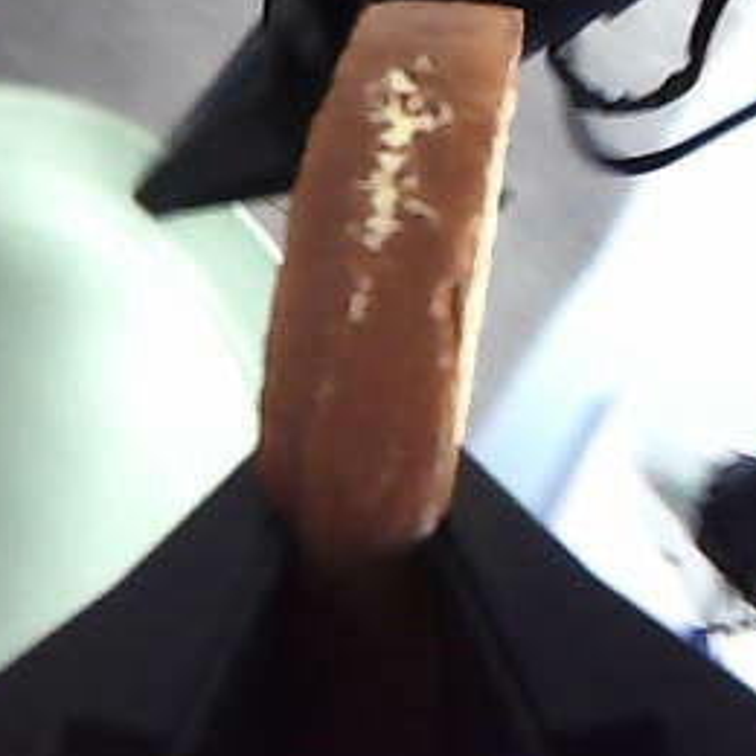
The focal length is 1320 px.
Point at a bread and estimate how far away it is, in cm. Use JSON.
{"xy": [376, 318], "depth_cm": 10.0}
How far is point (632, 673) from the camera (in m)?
0.083
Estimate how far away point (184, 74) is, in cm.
54.2
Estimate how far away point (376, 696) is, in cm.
10.3
